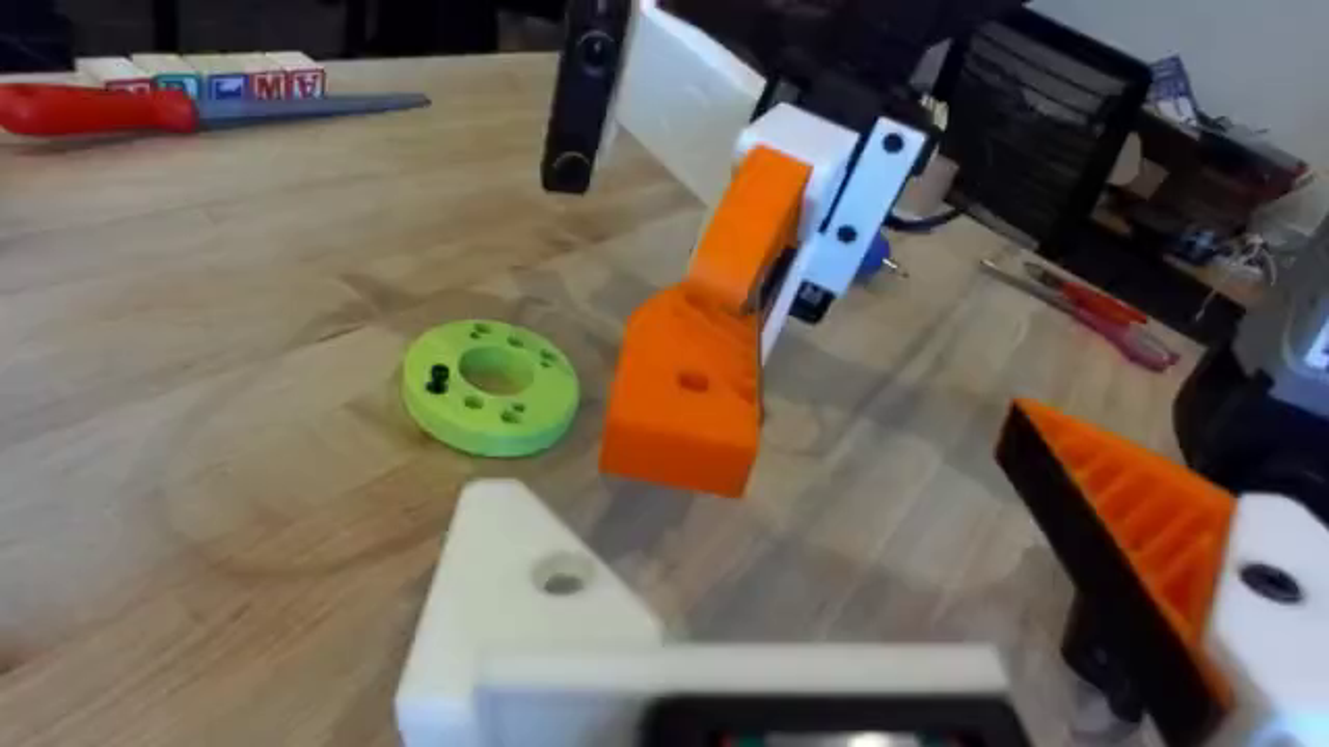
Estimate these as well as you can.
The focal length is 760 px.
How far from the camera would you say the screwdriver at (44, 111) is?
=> 16.7 inches
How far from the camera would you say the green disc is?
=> 15.5 inches
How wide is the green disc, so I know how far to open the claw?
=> 3.4 inches
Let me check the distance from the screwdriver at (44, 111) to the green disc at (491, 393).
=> 12.0 inches
